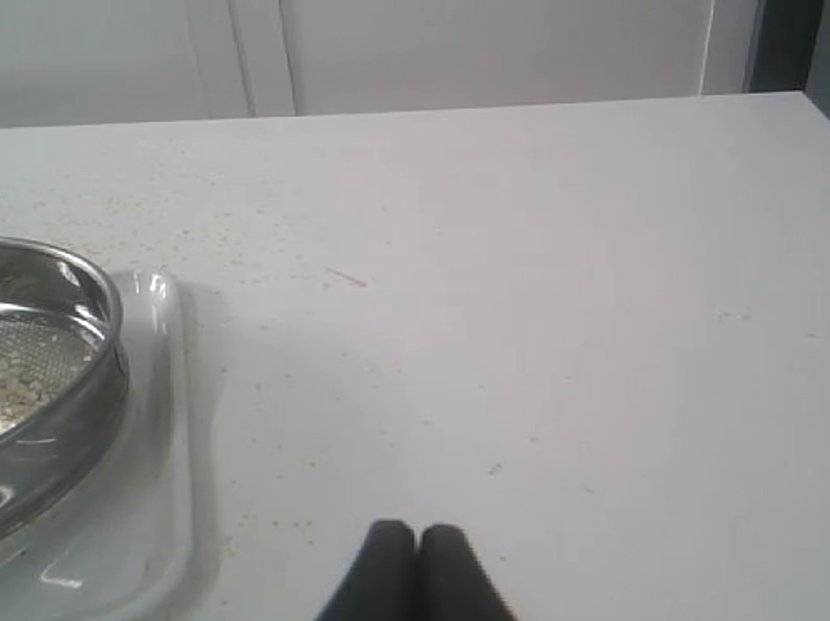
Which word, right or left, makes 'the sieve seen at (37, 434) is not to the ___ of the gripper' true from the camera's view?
right
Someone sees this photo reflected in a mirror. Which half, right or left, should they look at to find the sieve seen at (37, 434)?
right
